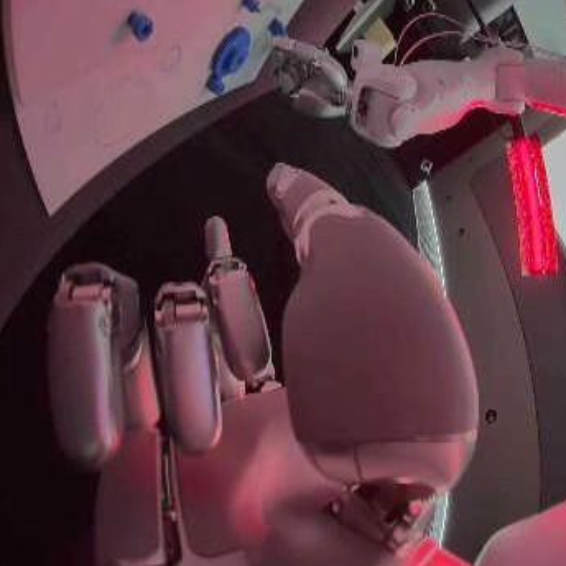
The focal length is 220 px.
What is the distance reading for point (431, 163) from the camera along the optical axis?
7.098 ft

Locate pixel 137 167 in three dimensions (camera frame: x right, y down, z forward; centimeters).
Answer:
(-20.4, -12.6, 25.3)

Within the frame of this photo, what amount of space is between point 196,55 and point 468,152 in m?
2.969

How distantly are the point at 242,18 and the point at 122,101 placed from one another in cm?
16.2

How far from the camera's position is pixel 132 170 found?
0.248 metres

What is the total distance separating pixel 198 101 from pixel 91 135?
17.5cm

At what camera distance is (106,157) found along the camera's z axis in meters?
0.169

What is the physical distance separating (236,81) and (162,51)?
21.2cm

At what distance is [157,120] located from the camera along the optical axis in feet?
0.696

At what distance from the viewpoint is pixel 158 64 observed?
146mm

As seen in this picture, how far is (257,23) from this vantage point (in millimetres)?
216

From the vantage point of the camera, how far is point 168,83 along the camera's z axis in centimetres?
17.8

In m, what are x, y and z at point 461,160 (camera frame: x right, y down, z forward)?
(2.061, -1.082, 1.903)

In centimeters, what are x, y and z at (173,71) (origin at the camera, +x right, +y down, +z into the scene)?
(-11.4, -17.3, 17.1)

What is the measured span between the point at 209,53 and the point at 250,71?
0.531 ft

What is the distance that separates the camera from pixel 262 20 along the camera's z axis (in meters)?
0.216

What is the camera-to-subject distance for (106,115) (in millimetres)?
133
